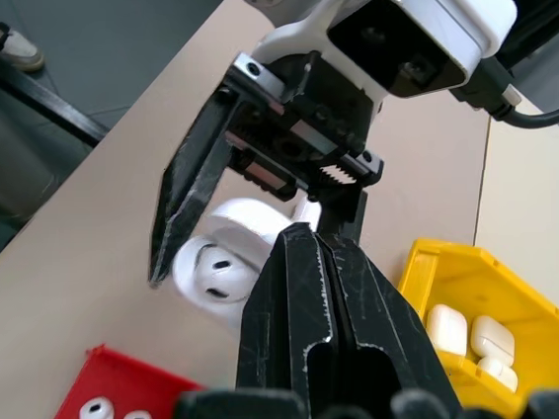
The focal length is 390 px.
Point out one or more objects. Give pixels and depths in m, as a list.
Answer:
- case [217,267]: 0.119 m

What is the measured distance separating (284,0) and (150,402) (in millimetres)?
254

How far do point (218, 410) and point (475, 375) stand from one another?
1.018ft

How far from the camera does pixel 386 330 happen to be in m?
0.062

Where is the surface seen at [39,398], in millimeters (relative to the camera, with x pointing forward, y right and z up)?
(228, -141, -112)

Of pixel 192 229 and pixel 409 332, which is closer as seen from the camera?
pixel 409 332

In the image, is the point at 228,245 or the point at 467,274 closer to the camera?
the point at 228,245

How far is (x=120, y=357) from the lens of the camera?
0.247m

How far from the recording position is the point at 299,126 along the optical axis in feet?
0.476

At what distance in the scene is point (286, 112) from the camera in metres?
0.142

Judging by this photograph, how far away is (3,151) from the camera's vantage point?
390mm

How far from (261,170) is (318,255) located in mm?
103

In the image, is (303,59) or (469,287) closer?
(303,59)

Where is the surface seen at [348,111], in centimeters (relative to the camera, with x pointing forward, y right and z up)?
(14.7, 2.6, 3.7)

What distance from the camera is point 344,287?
6.9 centimetres

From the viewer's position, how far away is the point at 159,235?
12.5cm

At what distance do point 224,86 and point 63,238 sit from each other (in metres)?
0.188

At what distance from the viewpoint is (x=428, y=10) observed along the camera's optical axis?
0.111m
